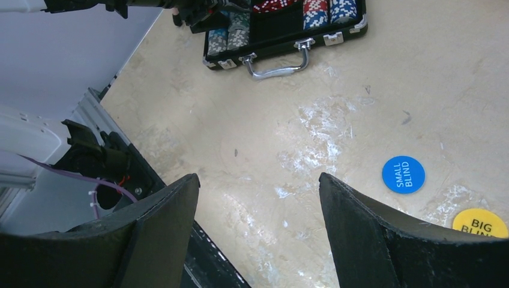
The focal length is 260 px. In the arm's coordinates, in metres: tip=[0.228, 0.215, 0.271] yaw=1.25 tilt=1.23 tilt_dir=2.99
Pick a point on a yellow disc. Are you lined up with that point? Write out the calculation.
Yellow disc: at (480, 223)
Going straight down, the gripper lands at: (335, 226)
Gap right in the image: about 0.162 m
Gap up in the image: about -0.003 m
Image right, in the arm's axes = (cos(yaw), sin(yaw)) = (cos(1.25), sin(1.25)) = (0.315, 0.949)
Image up, in the arm's axes = (-sin(yaw), cos(yaw)) = (-0.949, 0.315)
Move = gap right * image right + gap up * image up = 0.162 * (0.315, 0.949) + (-0.003) * (-0.949, 0.315) = (0.054, 0.153) m
New position = tip + move = (0.228, 0.215) + (0.054, 0.153) = (0.282, 0.368) m
Length of the move = sqrt(0.054^2 + 0.153^2) = 0.162 m
Lined up (within 0.02 m)? 0.162 >= 0.02, so no
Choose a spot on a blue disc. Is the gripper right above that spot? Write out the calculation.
Blue disc: at (403, 174)
Going straight down, the gripper lands at: (335, 226)
Gap right in the image: about 0.096 m
Gap up in the image: about 0.061 m
Image right, in the arm's axes = (cos(yaw), sin(yaw)) = (cos(1.25), sin(1.25)) = (0.315, 0.949)
Image up, in the arm's axes = (-sin(yaw), cos(yaw)) = (-0.949, 0.315)
Move = gap right * image right + gap up * image up = 0.096 * (0.315, 0.949) + 0.061 * (-0.949, 0.315) = (-0.028, 0.110) m
New position = tip + move = (0.228, 0.215) + (-0.028, 0.110) = (0.200, 0.325) m
Length of the move = sqrt((-0.028)^2 + 0.110^2) = 0.114 m
Lined up (within 0.02 m)? 0.114 >= 0.02, so no
